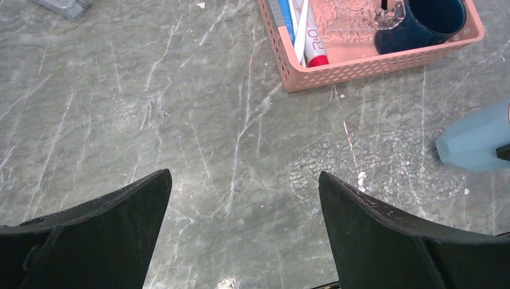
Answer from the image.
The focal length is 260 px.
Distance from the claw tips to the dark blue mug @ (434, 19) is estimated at 430 millimeters.
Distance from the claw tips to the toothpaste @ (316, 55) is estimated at 285 millimeters.
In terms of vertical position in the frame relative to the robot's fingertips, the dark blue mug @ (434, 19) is further up.
